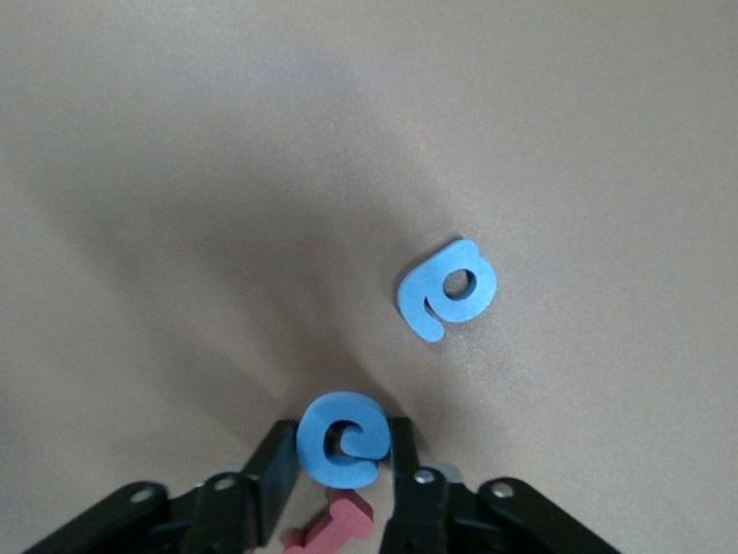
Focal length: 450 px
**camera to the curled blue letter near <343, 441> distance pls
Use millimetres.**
Depth: 149mm.

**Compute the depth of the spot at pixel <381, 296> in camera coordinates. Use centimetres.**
15cm or so.

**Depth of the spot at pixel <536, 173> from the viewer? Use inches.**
Around 6in.

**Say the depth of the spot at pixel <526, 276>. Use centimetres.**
Roughly 15cm from the viewpoint.

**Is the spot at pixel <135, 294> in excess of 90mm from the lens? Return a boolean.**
True

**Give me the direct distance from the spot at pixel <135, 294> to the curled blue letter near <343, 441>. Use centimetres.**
Just about 8cm.

